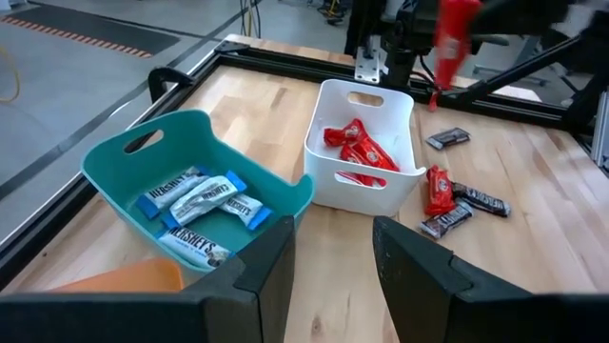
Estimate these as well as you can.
claw tip to the teal bin at pixel (124, 172) distance = 0.30 m.
fingertip-to-dark brown candy bar at pixel (481, 200) lateral offset = 0.22 m to the right.
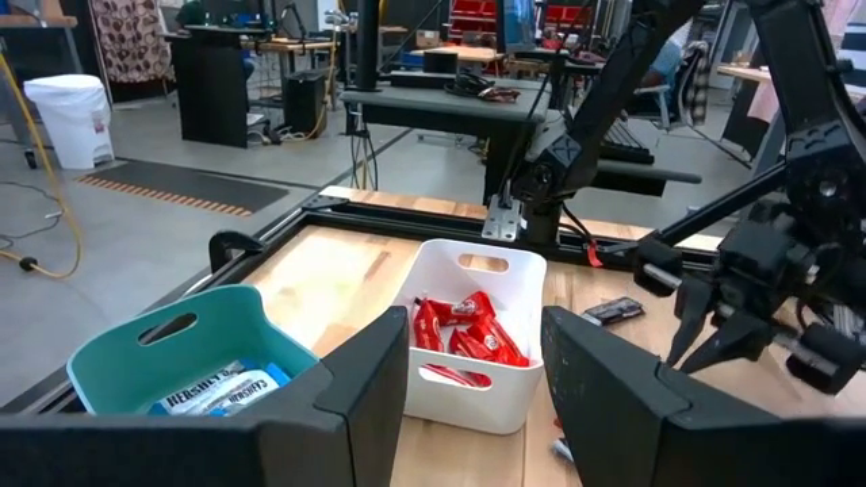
claw tip to the teal bin at pixel (127, 372) distance = 0.35 m.
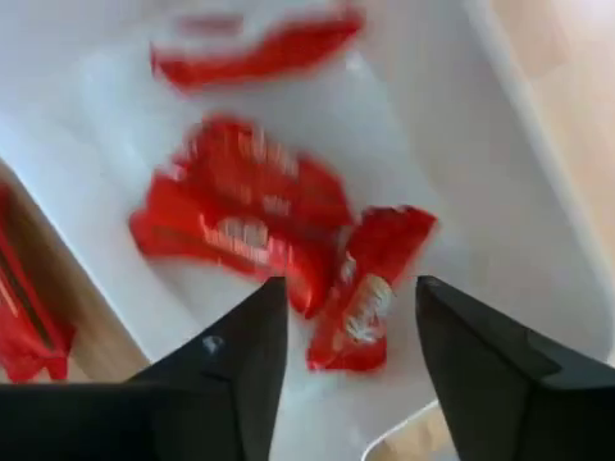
claw tip to the white bin at pixel (33, 76) distance = 0.16 m.
